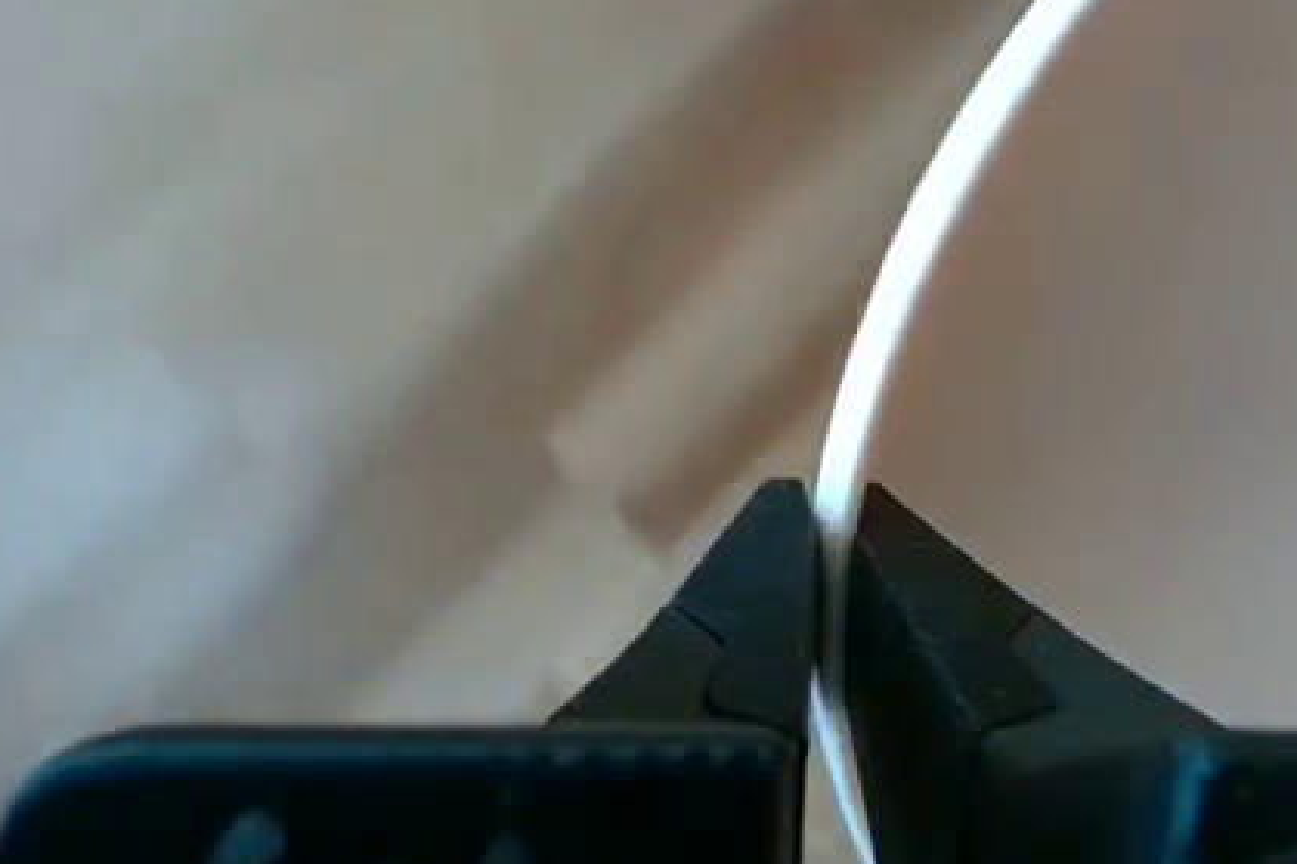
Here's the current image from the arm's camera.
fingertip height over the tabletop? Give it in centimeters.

15.5

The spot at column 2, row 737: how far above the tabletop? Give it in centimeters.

0.0

